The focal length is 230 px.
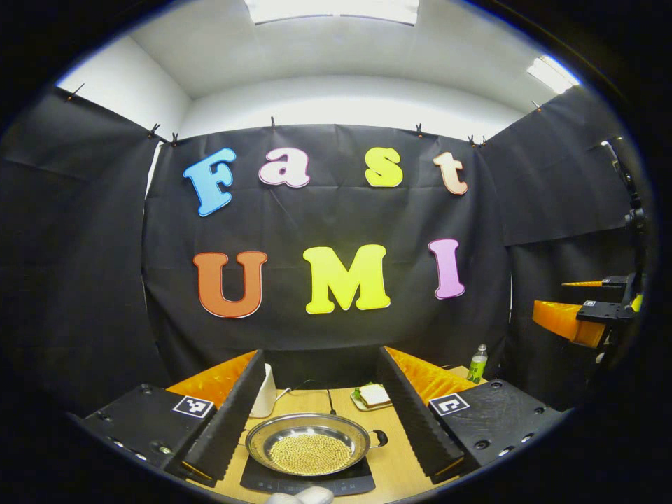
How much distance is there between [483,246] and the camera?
0.94m

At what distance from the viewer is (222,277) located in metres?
0.81

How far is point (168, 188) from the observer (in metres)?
0.81

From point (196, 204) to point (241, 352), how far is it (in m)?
0.74

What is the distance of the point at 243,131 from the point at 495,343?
68.50 inches

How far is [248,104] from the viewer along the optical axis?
1005 millimetres

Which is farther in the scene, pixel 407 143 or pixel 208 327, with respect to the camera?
pixel 407 143

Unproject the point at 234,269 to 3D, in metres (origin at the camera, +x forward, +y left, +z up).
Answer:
(0.822, 0.404, -0.080)

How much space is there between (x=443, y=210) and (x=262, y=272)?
0.89 metres

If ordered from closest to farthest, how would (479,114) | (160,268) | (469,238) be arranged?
(160,268) → (469,238) → (479,114)

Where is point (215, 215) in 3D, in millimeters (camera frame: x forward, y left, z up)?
(846, 510, 178)

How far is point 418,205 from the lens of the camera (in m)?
0.97

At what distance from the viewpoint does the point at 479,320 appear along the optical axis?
2.808ft

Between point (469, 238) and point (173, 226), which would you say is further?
point (469, 238)

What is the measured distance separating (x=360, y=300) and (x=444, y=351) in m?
0.49

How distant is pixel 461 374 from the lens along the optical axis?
2.295 ft

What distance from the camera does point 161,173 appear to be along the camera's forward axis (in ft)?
2.66

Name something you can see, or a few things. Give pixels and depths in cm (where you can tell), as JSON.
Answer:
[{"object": "worktop", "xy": [393, 462]}, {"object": "pot", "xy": [309, 444]}, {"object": "induction cooktop", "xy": [307, 481]}, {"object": "green bottle", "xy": [477, 364], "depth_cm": 55.8}]
